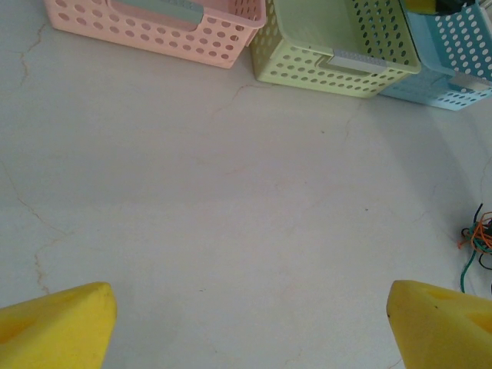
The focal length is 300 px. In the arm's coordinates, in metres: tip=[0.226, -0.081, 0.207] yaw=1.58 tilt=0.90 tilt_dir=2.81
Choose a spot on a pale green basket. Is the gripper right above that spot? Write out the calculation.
Pale green basket: at (308, 53)
Going straight down, the gripper lands at: (164, 303)
Offset right in the picture ≈ 0.116 m
Offset up in the picture ≈ 0.247 m
Picture right, in the arm's axes = (cos(yaw), sin(yaw)) = (cos(1.58), sin(1.58)) = (-0.009, 1.000)
Picture up, in the arm's axes = (-sin(yaw), cos(yaw)) = (-1.000, -0.009)
Move = offset right · picture right + offset up · picture up = 0.116 · (-0.009, 1.000) + 0.247 · (-1.000, -0.009) = (-0.248, 0.114) m
Goal = tip + move = (0.226, -0.081) + (-0.248, 0.114) = (-0.022, 0.033) m
Length of the move = √((-0.248)² + 0.114²) = 0.273 m
Lined up (within 0.02 m)? 0.273 ≥ 0.02, so no
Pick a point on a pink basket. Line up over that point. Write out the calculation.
Pink basket: at (229, 24)
Going straight down, the gripper lands at: (164, 303)
Offset right in the picture ≈ 0.027 m
Offset up in the picture ≈ 0.252 m
Picture right, in the arm's axes = (cos(yaw), sin(yaw)) = (cos(1.58), sin(1.58)) = (-0.009, 1.000)
Picture up, in the arm's axes = (-sin(yaw), cos(yaw)) = (-1.000, -0.009)
Move = offset right · picture right + offset up · picture up = 0.027 · (-0.009, 1.000) + 0.252 · (-1.000, -0.009) = (-0.252, 0.025) m
Goal = tip + move = (0.226, -0.081) + (-0.252, 0.025) = (-0.026, -0.056) m
Length of the move = √((-0.252)² + 0.025²) = 0.253 m
Lined up to begin with (within 0.02 m)? 0.253 ≥ 0.02, so no
